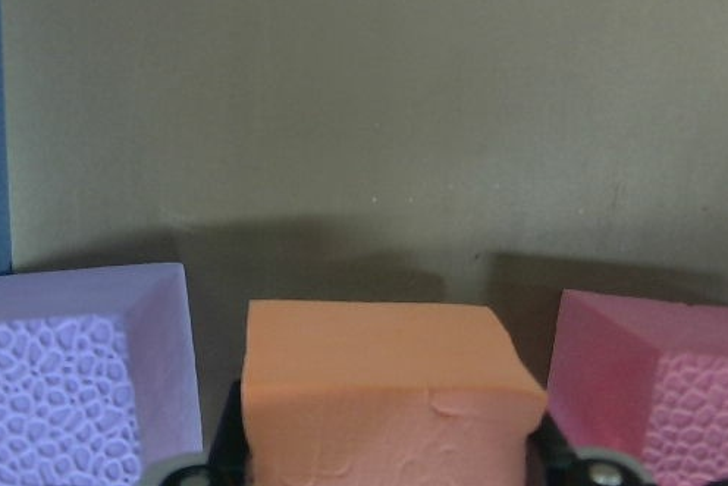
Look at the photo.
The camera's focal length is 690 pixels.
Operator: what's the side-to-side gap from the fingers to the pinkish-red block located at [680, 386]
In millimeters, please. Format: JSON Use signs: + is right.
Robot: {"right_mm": 62}
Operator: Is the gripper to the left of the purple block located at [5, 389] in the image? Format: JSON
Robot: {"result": false}
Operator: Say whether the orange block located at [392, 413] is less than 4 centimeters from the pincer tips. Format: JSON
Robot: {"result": true}
